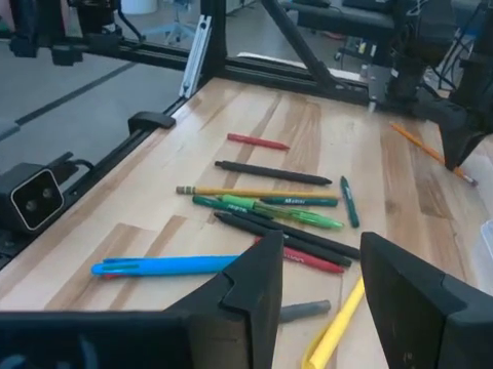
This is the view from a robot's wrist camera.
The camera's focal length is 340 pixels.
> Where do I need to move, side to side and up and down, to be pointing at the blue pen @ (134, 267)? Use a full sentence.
The sideways and vertical offset from the gripper's axis to the blue pen @ (134, 267) is 14.1 centimeters to the left and 10.3 centimeters down.
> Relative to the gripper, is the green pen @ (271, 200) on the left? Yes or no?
yes
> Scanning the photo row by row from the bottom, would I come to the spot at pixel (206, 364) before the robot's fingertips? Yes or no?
Yes.
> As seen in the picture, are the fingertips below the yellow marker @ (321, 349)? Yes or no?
No.
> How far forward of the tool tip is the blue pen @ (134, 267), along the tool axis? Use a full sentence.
Counting only the direction the gripper points, the blue pen @ (134, 267) is ahead of the jaw tips by 13.8 centimeters.
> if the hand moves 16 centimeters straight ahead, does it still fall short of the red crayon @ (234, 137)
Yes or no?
yes
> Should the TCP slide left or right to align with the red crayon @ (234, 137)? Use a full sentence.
The lateral correction needed for the red crayon @ (234, 137) is to the left.
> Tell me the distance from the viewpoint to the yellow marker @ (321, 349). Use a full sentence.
Judging by eye, the yellow marker @ (321, 349) is 24.2 centimeters from the camera.
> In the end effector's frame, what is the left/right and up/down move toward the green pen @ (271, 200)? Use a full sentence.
The alignment correction needed for the green pen @ (271, 200) in the tool frame is 3.3 centimeters to the left and 9.0 centimeters down.
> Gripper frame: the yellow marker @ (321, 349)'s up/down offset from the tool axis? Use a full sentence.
To bring the jaws onto the yellow marker @ (321, 349) vertically in the wrist view, the gripper should travel 14.1 centimeters down.
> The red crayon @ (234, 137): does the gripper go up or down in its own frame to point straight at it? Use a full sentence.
For pointing at the red crayon @ (234, 137), the required vertical shift in the gripper frame is down.
